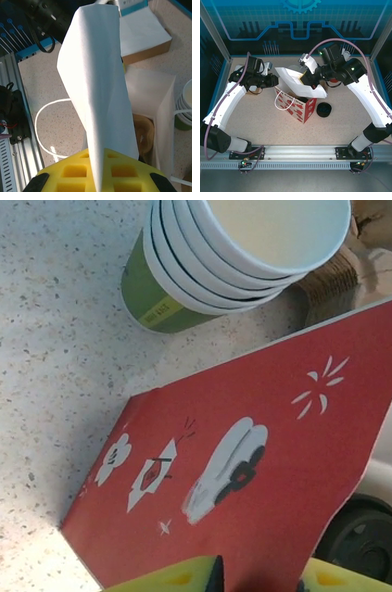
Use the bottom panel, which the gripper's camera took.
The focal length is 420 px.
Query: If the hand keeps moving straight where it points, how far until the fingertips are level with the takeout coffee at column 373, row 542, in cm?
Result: 12.6 cm
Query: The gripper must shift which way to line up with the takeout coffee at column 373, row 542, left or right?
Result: right
